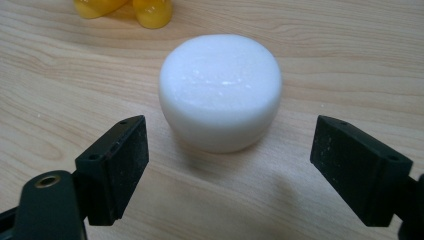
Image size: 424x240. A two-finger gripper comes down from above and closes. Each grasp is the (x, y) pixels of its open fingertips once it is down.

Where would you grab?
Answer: [[150, 103], [291, 105]]

